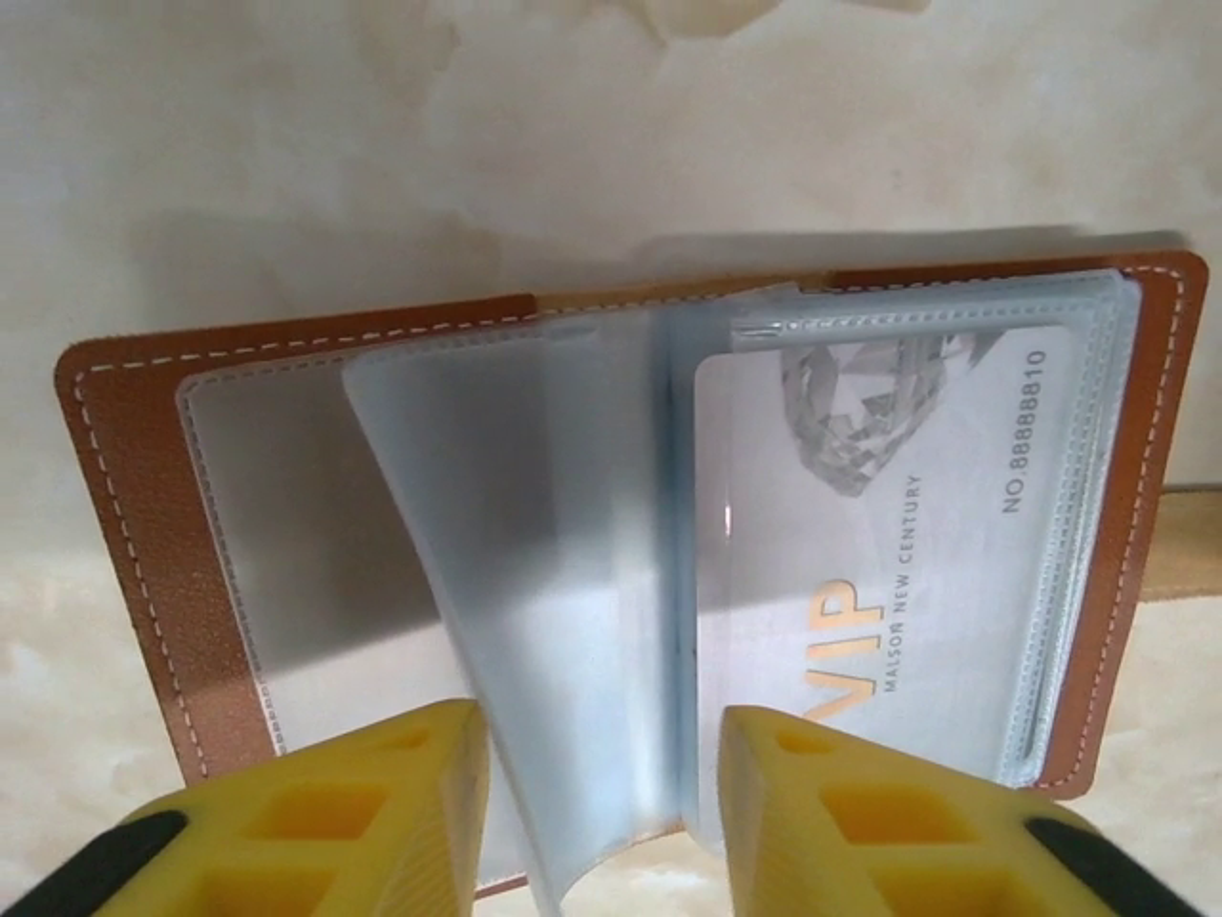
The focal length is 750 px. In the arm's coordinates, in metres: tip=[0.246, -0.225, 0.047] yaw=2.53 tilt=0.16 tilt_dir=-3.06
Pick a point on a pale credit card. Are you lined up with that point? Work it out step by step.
Pale credit card: pixel (896, 553)
Going straight down, the gripper lands at: (588, 650)
Error right in the picture ≈ 0.047 m
Error up in the picture ≈ 0.013 m
Picture right, in the arm's axes = (cos(yaw), sin(yaw)) = (cos(2.53), sin(2.53)) = (-0.819, 0.574)
Picture up, in the arm's axes = (-sin(yaw), cos(yaw)) = (-0.574, -0.819)
Move = error right × picture right + error up × picture up = 0.047 × (-0.819, 0.574) + 0.013 × (-0.574, -0.819) = (-0.046, 0.016) m
Target = tip + move = (0.246, -0.225) + (-0.046, 0.016) = (0.200, -0.209) m
Distance to move = √((-0.046)² + 0.016²) = 0.049 m
Lined up (within 0.02 m)? 0.049 ≥ 0.02, so no
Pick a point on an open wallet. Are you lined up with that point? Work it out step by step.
Open wallet: pixel (134, 553)
Going straight down, the gripper lands at: (588, 650)
Error right in the picture ≈ -0.059 m
Error up in the picture ≈ 0.021 m
Picture right, in the arm's axes = (cos(yaw), sin(yaw)) = (cos(2.53), sin(2.53)) = (-0.819, 0.574)
Picture up, in the arm's axes = (-sin(yaw), cos(yaw)) = (-0.574, -0.819)
Move = error right × picture right + error up × picture up = -0.059 × (-0.819, 0.574) + 0.021 × (-0.574, -0.819) = (0.036, -0.051) m
Target = tip + move = (0.246, -0.225) + (0.036, -0.051) = (0.282, -0.276) m
Distance to move = √(0.036² + (-0.051)²) = 0.062 m
Lined up (within 0.02 m)? 0.062 ≥ 0.02, so no
